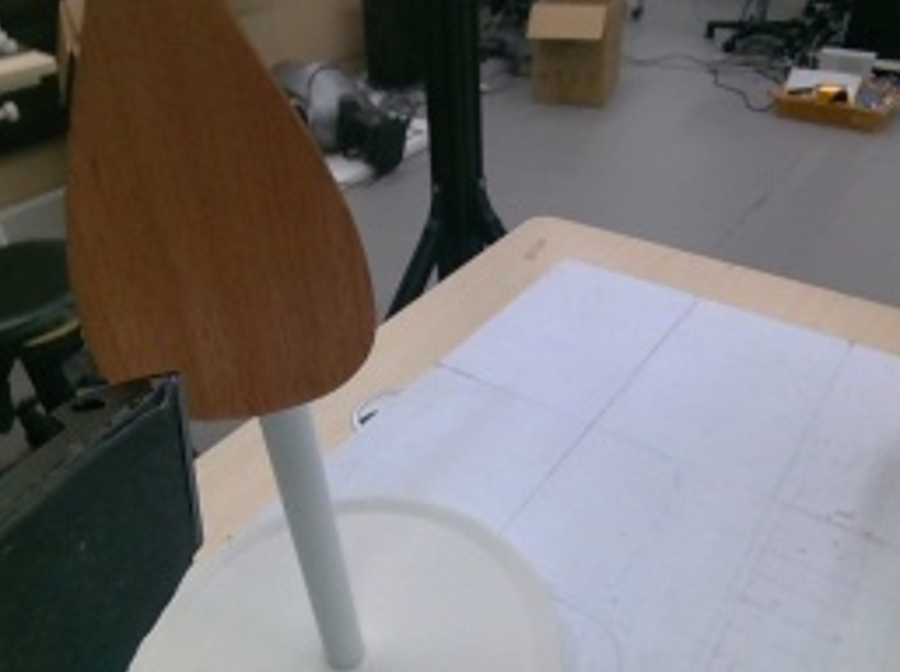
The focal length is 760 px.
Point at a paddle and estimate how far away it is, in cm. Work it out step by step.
Pixel: (218, 257)
Edge pixels: (78, 306), (372, 306)
Size in pixels = 372 − 78 = 294 px
Real size ≈ 8.7 cm
Distance from the camera = focal length × real size ÷ size in pixels = 760 × 8.7 ÷ 294 = 22.5 cm
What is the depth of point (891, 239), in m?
2.082
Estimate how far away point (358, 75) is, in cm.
343.6
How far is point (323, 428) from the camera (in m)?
0.526
